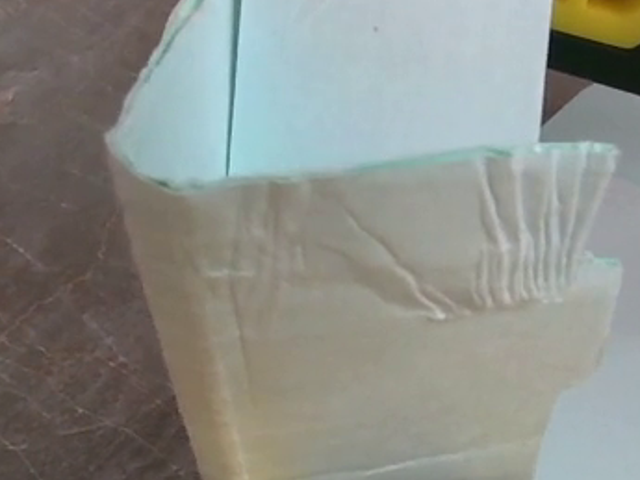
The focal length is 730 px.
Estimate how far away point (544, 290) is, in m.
0.08
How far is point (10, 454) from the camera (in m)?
0.15
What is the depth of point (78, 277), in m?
0.18
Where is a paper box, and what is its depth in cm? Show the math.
Location: (379, 297)
Edges: (143, 282), (603, 188)
Apparent size = √((603 - 143)² + (282 - 188)²) = 470 px
Real size ≈ 4.5 cm
Distance = focal length · real size / apparent size = 730 · 4.5 / 470 = 7.0 cm
